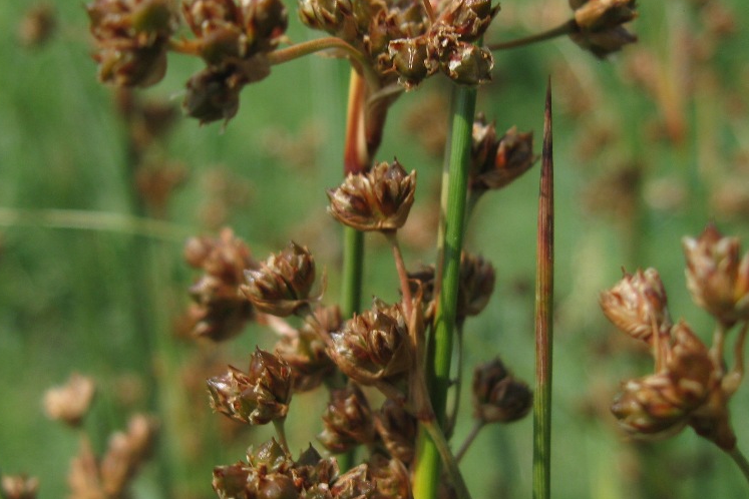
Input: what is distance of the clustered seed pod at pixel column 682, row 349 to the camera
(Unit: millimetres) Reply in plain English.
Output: The depth is 98 millimetres.
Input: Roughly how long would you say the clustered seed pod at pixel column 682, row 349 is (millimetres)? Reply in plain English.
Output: My estimate is 13 millimetres.
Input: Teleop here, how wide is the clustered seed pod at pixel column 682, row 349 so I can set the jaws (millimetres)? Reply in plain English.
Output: It measures about 9 millimetres.
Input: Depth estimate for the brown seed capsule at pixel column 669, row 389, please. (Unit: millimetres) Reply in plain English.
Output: Close to 98 millimetres.
